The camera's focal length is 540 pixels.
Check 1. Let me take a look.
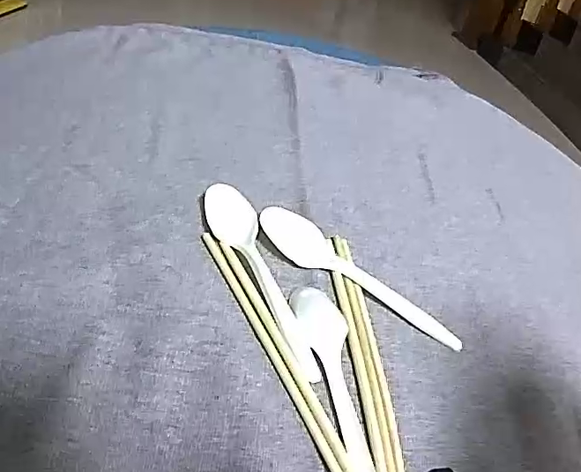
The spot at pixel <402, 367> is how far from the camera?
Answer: ~11.1 inches
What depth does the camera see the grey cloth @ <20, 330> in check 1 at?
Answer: ~9.3 inches
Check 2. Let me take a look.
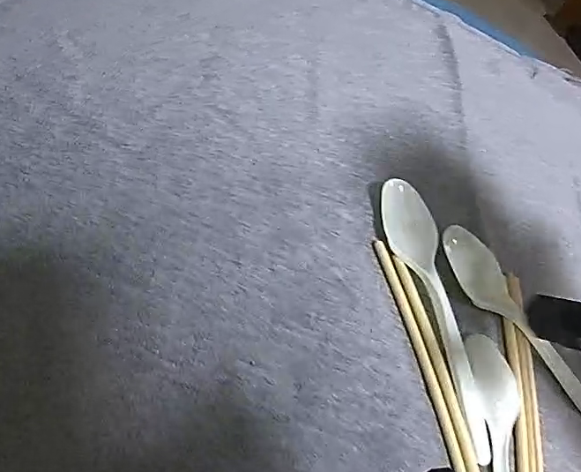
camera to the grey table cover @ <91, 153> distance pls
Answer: ~9.1 inches
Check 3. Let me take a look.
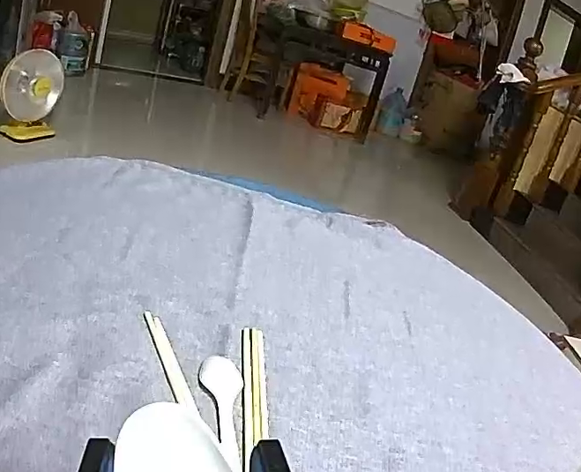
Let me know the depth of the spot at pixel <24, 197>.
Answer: ~21.0 inches
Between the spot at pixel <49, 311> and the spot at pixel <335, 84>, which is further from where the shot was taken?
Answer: The spot at pixel <335, 84>
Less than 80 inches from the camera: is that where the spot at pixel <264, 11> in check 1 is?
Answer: Nope
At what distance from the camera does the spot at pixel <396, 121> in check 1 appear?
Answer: ~19.5 inches
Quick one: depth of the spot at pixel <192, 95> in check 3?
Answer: ~157.0 inches
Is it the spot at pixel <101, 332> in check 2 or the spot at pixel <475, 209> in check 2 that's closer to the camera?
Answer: The spot at pixel <101, 332> in check 2
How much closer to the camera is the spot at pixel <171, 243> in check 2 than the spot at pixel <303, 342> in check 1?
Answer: 2.2 inches
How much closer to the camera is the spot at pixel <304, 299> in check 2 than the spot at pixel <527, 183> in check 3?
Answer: 115.0 inches
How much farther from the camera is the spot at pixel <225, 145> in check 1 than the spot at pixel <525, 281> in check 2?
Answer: 4.4 inches
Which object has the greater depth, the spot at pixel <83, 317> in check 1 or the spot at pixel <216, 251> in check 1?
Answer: The spot at pixel <216, 251> in check 1
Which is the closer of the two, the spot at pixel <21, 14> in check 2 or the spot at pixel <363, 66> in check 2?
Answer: The spot at pixel <21, 14> in check 2
